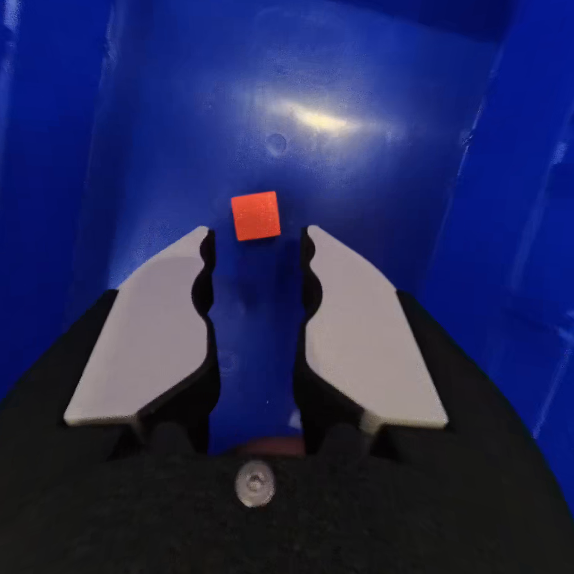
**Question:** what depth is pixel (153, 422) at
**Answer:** 0.064 metres

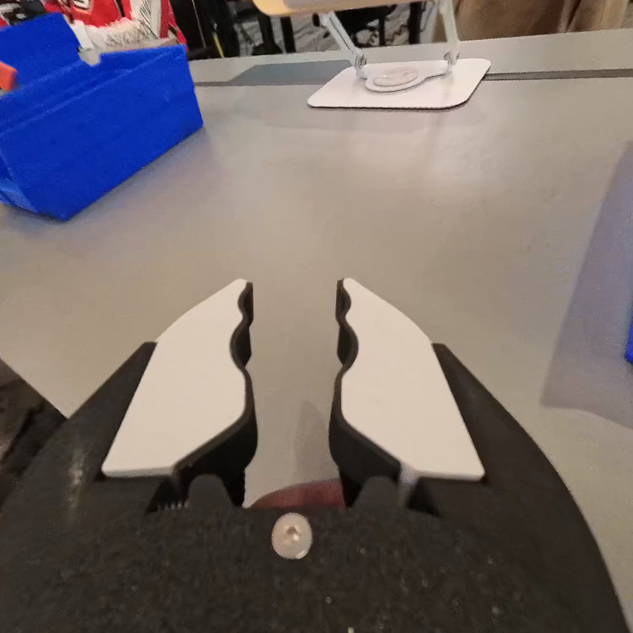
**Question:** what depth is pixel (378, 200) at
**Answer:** 0.310 metres

